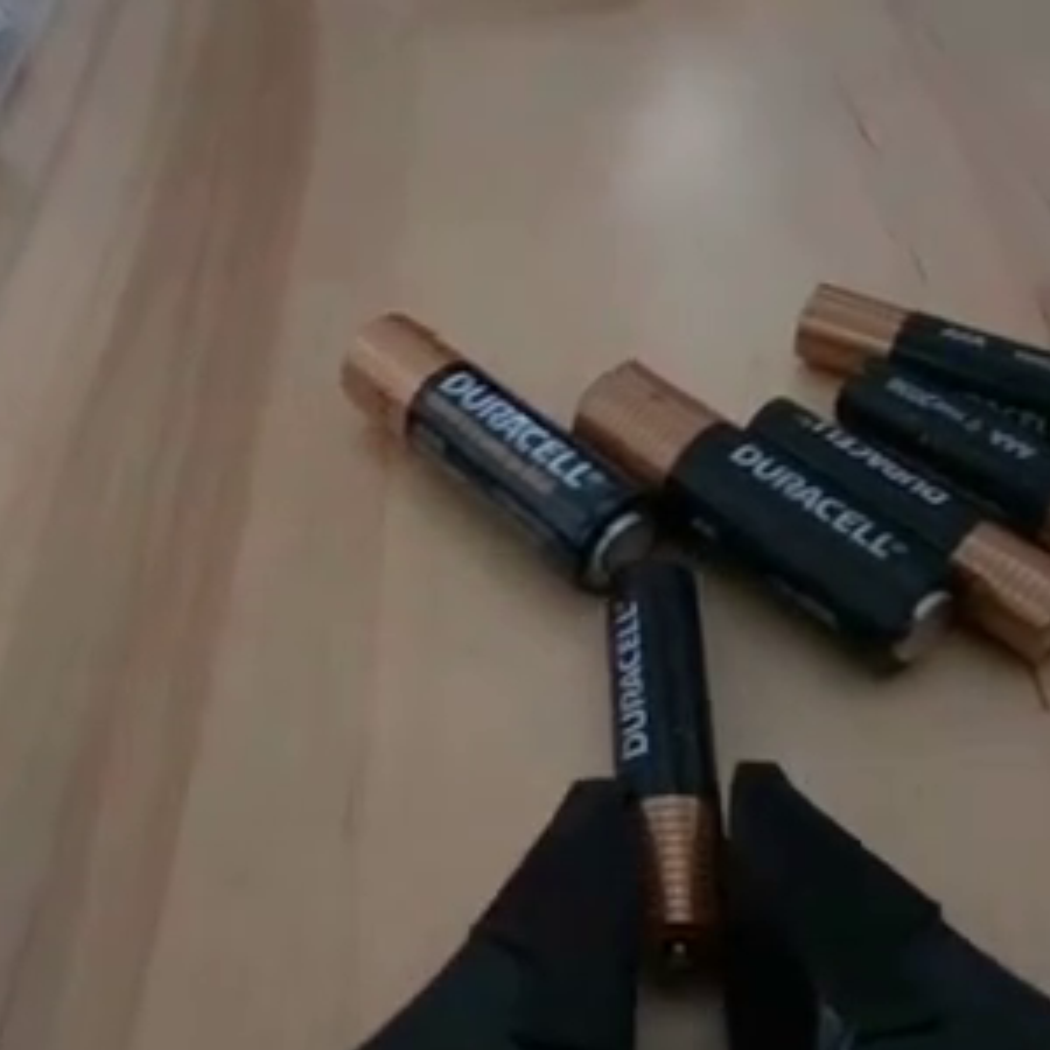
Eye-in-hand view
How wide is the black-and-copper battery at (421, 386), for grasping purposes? Approx. 1.1cm.
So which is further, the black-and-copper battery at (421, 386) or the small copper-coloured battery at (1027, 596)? The black-and-copper battery.
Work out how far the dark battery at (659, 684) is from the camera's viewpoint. Approx. 10.5cm.
